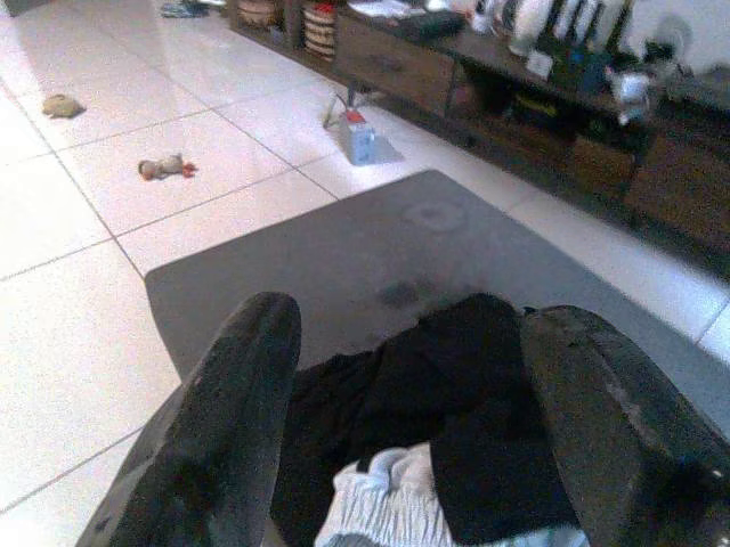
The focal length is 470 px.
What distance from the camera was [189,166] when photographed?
142.3 centimetres

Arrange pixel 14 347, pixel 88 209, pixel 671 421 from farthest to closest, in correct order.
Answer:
pixel 88 209
pixel 14 347
pixel 671 421

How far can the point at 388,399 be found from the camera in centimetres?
40.6

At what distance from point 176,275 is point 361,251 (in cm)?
23.8

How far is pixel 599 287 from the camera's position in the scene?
0.595m

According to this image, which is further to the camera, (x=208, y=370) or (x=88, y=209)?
(x=88, y=209)

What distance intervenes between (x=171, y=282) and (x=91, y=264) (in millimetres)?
672

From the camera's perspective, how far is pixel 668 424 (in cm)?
6.1

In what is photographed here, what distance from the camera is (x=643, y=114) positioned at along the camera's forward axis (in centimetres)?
102.2

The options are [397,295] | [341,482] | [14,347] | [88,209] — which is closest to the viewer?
[341,482]

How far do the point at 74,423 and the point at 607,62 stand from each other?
1357 mm

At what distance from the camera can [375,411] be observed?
40.0 centimetres

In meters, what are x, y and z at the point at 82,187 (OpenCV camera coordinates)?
(-0.831, -0.253, 1.322)

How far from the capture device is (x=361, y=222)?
67.2cm

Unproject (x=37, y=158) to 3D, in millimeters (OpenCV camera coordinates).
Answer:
(-1035, -361, 1418)

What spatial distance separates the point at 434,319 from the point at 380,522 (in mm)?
241

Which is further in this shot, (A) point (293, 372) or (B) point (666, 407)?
(A) point (293, 372)

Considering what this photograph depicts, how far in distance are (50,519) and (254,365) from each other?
2.841ft

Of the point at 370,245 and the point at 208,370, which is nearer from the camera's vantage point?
the point at 208,370

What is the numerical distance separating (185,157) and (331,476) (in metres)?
1.333

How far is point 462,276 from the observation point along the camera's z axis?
60.3 centimetres

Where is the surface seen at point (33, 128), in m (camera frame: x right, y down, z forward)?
(-1.146, -0.500, 1.555)

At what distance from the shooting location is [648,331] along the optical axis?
54.3 cm
